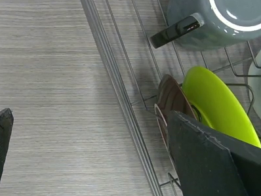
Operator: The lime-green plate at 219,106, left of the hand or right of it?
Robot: right
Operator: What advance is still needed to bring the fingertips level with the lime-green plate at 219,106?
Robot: 40 millimetres
